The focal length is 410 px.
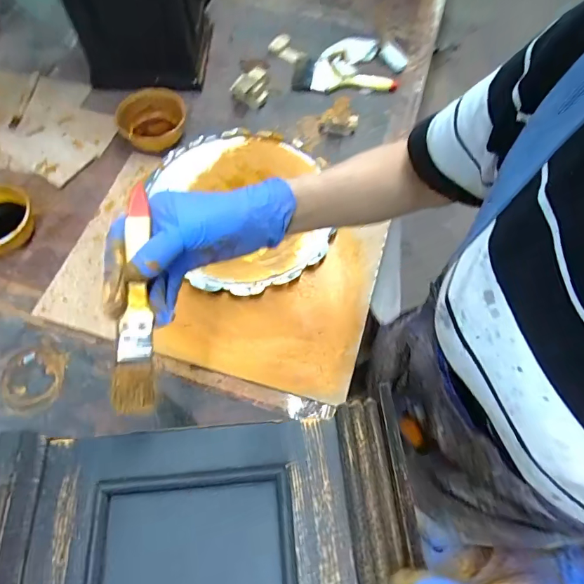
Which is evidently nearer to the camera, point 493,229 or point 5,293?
point 493,229

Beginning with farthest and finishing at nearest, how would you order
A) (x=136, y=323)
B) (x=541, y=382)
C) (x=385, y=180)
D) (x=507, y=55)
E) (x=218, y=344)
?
(x=507, y=55)
(x=218, y=344)
(x=385, y=180)
(x=136, y=323)
(x=541, y=382)

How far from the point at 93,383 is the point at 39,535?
0.271 m

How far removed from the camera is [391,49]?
78.9 centimetres

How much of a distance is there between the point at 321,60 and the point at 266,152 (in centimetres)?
23.3

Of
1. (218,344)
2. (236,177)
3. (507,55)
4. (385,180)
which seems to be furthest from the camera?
(507,55)

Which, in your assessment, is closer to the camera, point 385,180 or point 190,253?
point 190,253

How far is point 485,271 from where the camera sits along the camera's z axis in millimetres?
251

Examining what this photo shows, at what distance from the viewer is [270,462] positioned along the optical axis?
1.031ft

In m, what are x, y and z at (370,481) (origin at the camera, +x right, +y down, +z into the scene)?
(0.057, 0.138, 0.299)

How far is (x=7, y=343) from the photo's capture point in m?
0.562

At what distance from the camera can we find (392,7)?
88.2cm

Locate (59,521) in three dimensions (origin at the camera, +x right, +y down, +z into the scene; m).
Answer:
(-0.165, 0.162, 0.291)

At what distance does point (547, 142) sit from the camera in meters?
0.225

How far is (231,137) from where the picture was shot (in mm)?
708

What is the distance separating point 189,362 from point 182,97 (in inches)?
19.13

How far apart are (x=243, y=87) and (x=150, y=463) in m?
0.629

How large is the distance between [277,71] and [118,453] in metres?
0.716

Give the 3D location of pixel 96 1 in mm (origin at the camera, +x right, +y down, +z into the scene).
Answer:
(-329, -488, 692)

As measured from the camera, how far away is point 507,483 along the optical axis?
1.035ft

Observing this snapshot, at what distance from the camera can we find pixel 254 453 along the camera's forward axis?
31.8 cm

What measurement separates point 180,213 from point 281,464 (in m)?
0.201

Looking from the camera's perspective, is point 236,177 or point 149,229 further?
point 236,177
